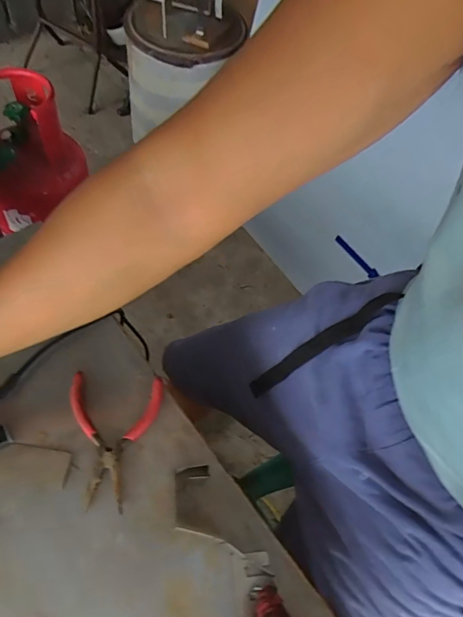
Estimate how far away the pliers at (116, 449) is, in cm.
44.2
